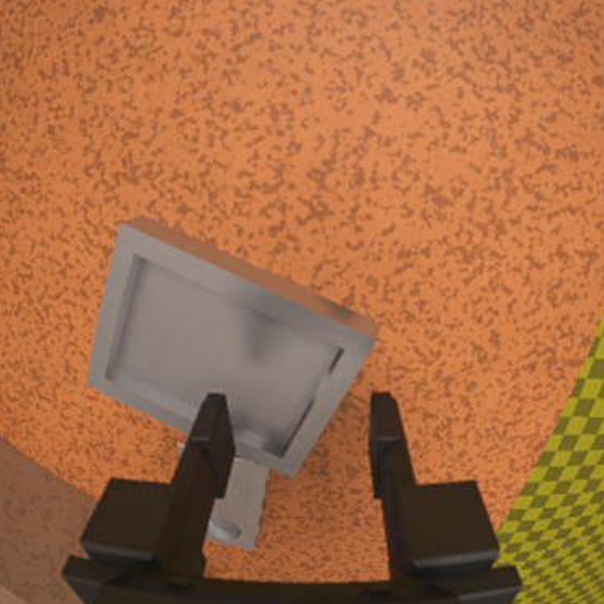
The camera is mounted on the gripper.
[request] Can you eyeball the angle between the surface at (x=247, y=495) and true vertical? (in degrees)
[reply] 90
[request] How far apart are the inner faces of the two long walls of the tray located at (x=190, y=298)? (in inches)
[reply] 2
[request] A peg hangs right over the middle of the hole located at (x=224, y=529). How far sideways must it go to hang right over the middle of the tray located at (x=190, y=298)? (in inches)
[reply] 4
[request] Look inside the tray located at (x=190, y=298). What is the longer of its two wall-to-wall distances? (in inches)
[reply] 3
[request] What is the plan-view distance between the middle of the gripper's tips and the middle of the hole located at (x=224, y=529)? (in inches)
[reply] 4
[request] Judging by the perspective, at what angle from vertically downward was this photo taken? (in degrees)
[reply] 22
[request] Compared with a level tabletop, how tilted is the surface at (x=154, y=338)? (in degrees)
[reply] 0
